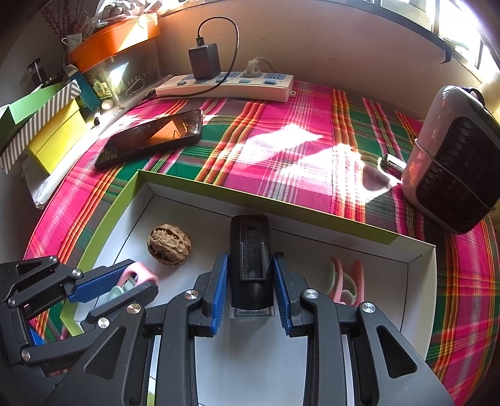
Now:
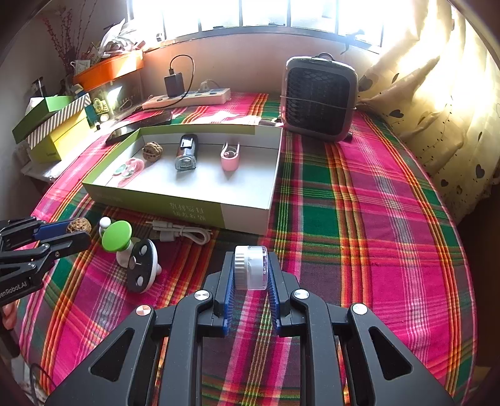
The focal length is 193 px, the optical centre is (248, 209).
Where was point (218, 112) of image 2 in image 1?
[285, 126]
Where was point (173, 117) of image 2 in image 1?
[205, 122]
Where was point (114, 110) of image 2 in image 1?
[119, 94]
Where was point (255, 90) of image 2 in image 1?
[326, 83]
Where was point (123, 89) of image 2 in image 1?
[131, 65]
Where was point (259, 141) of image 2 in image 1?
[389, 252]
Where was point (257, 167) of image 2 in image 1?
hidden
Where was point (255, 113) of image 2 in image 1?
[345, 137]
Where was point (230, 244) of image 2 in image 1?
out of view
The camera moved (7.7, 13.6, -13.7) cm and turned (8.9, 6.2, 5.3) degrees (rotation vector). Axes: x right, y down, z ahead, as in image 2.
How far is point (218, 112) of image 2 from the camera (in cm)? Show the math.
Match in image 1: (285, 126)
Lens distortion: too large to triangulate
Depth ~ 36.9 cm
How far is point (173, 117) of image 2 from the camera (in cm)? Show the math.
Match in image 1: (205, 122)
Lens distortion: too large to triangulate
Depth ~ 38.2 cm
